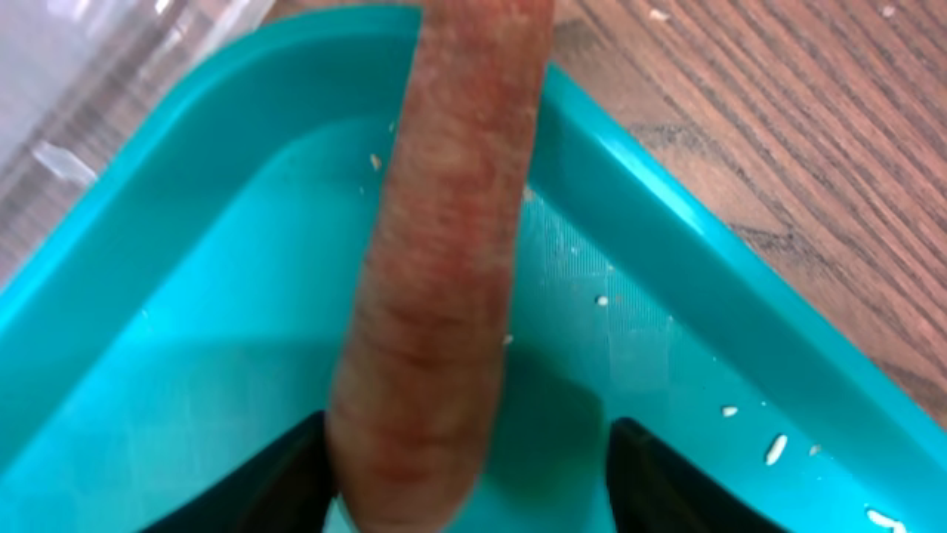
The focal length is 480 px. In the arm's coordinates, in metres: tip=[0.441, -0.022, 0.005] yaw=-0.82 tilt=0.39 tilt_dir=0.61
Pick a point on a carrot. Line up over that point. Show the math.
Carrot: at (419, 375)
Spot straight below the gripper: (469, 438)
Error right in the image ≈ -0.009 m
Error up in the image ≈ 0.017 m
Image right, in the arm's axes = (cos(yaw), sin(yaw)) = (cos(-0.82), sin(-0.82)) = (0.682, -0.731)
Image up, in the arm's axes = (-sin(yaw), cos(yaw)) = (0.731, 0.682)
Move = error right · image right + error up · image up = -0.009 · (0.682, -0.731) + 0.017 · (0.731, 0.682) = (0.006, 0.018) m
Target = tip + move = (0.441, -0.022) + (0.006, 0.018) = (0.447, -0.004) m
Length of the move = √(0.006² + 0.018²) = 0.019 m
Lined up to begin with (within 0.02 m)? 0.019 < 0.02, so yes
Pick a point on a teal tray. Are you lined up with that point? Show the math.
Teal tray: at (175, 305)
Spot straight below the gripper: (469, 438)
Error right in the image ≈ -0.060 m
Error up in the image ≈ 0.026 m
Image right, in the arm's axes = (cos(yaw), sin(yaw)) = (cos(-0.82), sin(-0.82)) = (0.682, -0.731)
Image up, in the arm's axes = (-sin(yaw), cos(yaw)) = (0.731, 0.682)
Move = error right · image right + error up · image up = -0.060 · (0.682, -0.731) + 0.026 · (0.731, 0.682) = (-0.022, 0.062) m
Target = tip + move = (0.441, -0.022) + (-0.022, 0.062) = (0.419, 0.040) m
Length of the move = √((-0.022)² + 0.062²) = 0.066 m
Lined up (within 0.02 m)? 0.066 ≥ 0.02, so no
